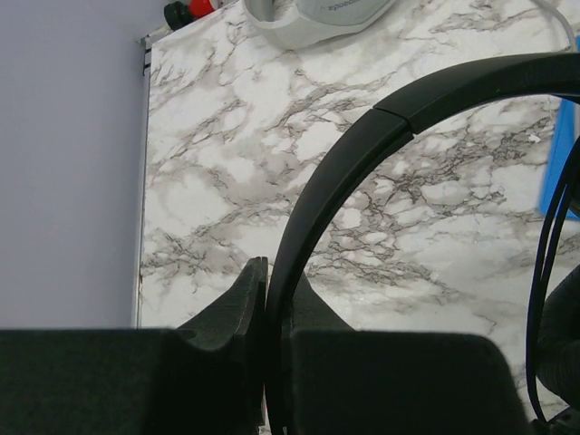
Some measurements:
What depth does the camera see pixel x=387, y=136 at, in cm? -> around 8 centimetres
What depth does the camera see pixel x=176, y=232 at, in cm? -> around 46 centimetres
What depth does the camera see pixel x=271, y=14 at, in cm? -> around 44 centimetres
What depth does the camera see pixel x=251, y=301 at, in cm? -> around 9 centimetres
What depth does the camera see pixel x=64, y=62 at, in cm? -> around 48 centimetres
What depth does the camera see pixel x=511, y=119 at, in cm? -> around 31 centimetres
